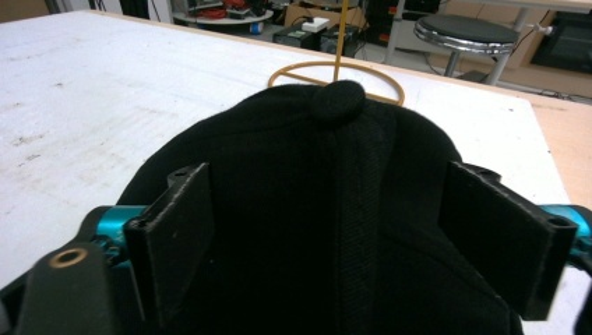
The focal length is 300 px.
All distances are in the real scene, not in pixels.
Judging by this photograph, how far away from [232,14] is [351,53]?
4.799 ft

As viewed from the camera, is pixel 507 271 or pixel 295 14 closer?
pixel 507 271

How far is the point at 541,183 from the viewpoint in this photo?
9.48 inches

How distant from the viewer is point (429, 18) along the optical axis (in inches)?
41.49

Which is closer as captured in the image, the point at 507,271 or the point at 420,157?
the point at 507,271

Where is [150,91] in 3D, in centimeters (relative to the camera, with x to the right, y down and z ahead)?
(-16.0, -8.3, 33.0)

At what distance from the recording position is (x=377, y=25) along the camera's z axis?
2.498 meters

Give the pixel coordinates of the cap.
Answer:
(335,210)

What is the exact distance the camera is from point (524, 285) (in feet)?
0.227

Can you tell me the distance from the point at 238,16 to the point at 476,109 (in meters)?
2.786

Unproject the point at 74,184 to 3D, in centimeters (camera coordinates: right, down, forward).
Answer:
(-15.3, 1.2, 20.8)

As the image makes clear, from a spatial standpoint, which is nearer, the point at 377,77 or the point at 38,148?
the point at 38,148

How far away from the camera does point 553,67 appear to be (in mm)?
2047

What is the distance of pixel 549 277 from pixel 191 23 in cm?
304.1

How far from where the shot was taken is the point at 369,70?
41.1 centimetres

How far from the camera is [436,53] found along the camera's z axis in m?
2.313

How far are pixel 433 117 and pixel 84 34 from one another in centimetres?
53.8

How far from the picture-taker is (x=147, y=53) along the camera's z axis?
425 mm
